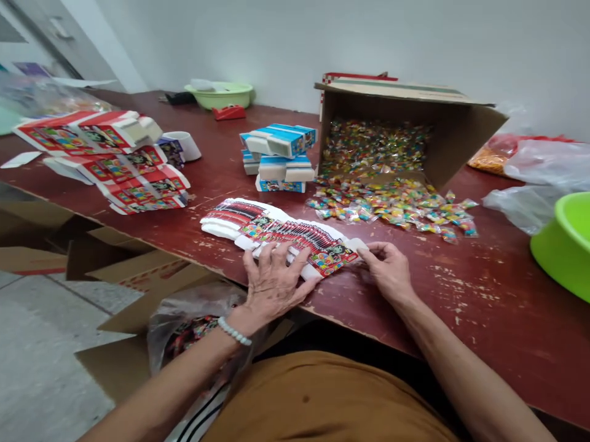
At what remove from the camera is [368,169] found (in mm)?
634

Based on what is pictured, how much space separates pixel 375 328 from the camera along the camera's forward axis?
0.293 meters

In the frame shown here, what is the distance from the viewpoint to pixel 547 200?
0.417 metres

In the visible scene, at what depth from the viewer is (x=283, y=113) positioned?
3.715 ft

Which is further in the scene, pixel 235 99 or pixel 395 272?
pixel 235 99

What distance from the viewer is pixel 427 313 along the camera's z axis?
0.791ft

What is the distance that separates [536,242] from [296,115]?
1254mm

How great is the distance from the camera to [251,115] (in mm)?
1146

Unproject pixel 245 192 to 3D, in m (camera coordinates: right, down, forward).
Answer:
(-0.136, -0.108, 0.574)

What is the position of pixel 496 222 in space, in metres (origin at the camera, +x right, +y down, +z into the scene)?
(0.538, 0.006, 0.444)

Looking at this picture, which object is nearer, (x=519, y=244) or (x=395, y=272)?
(x=395, y=272)

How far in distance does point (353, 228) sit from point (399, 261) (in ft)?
0.547

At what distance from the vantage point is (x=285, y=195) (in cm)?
56.3

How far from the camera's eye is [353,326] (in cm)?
30.0

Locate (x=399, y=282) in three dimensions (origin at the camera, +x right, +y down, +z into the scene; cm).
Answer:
(15.5, 12.1, 26.9)

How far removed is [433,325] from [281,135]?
0.540 metres

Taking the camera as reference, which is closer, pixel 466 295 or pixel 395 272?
pixel 395 272

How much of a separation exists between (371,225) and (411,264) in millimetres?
141

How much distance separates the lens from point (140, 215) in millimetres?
536

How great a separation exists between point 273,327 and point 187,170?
791mm

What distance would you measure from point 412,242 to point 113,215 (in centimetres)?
72.3

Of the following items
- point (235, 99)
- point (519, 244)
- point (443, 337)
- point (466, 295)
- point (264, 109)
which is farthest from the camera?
point (264, 109)

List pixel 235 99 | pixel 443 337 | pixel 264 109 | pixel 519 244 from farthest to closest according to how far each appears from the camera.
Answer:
1. pixel 264 109
2. pixel 235 99
3. pixel 519 244
4. pixel 443 337
